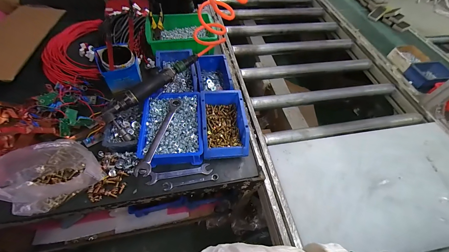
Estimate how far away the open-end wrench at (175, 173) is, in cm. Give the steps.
Edge pixels: (145, 183), (212, 170)
True span across the view ≈ 16.4 cm
Span in the image = √((212 - 145)² + (183 - 170)²) = 68 px
Focal length ≈ 200 px
Distance = focal length × true span / span in the image = 200 × 16.4 / 68 = 48.2 cm
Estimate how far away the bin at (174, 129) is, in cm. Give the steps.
Edge pixels: (170, 93), (170, 164)
True span across the view ≈ 18.7 cm
Span in the image = 164 - 93 = 71 px
Distance = focal length × true span / span in the image = 200 × 18.7 / 71 = 52.7 cm
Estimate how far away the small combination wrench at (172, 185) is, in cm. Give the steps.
Edge pixels: (164, 187), (218, 175)
True span across the view ≈ 13.2 cm
Span in the image = √((218 - 164)² + (187 - 175)²) = 55 px
Distance = focal length × true span / span in the image = 200 × 13.2 / 55 = 48.0 cm
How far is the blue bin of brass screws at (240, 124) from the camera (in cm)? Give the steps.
Edge pixels: (224, 90), (224, 158)
True span across the view ≈ 18.2 cm
Span in the image = 158 - 90 = 68 px
Distance = focal length × true span / span in the image = 200 × 18.2 / 68 = 53.5 cm
